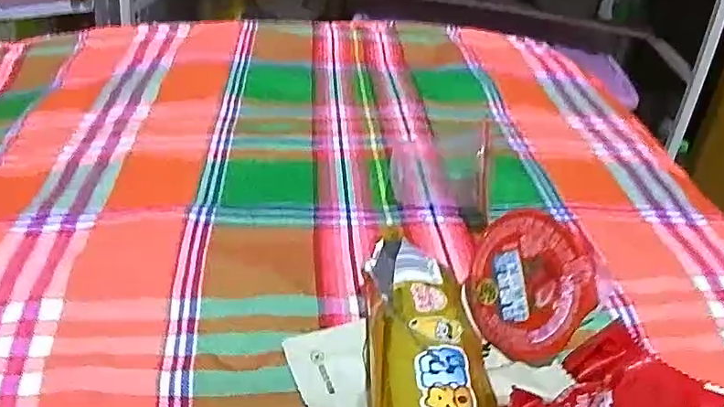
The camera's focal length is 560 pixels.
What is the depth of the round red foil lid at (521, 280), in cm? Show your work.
Real size ≈ 4.2 cm
Endpoints: (476, 247), (581, 324)
Size in the image = √((581 - 476)² + (324 - 247)²) = 130 px
Depth = focal length · real size / size in the image = 560 · 4.2 / 130 = 18.1 cm
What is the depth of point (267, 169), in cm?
25.2
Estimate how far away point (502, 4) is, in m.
1.036
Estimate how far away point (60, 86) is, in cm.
29.2
